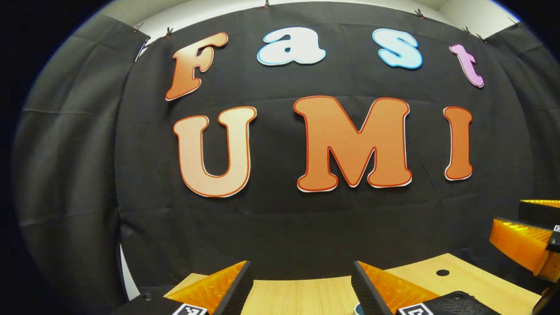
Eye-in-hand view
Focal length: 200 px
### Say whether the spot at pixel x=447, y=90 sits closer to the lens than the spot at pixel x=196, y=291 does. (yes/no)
no

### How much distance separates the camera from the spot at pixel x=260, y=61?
64.5cm

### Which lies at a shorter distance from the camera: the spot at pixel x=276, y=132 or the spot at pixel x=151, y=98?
the spot at pixel x=276, y=132

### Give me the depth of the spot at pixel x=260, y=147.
60.9cm

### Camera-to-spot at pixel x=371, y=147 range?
55.4cm

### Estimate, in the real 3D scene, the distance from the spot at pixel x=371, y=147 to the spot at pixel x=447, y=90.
48.2cm

